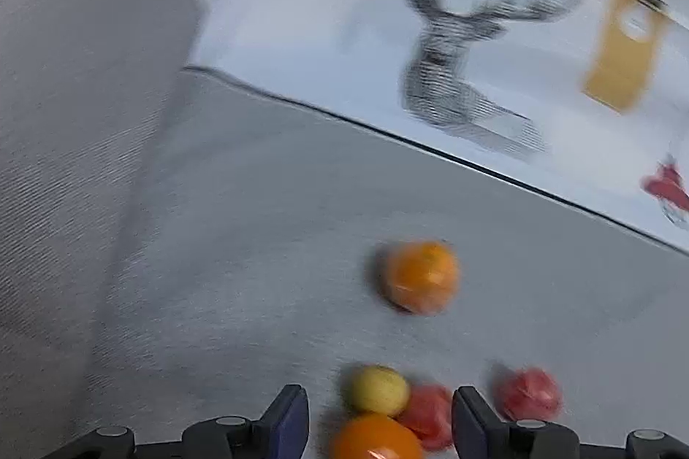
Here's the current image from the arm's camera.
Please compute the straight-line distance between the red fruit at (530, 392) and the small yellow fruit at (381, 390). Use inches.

roughly 3.4 inches

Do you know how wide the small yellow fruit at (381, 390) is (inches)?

roughly 1.1 inches

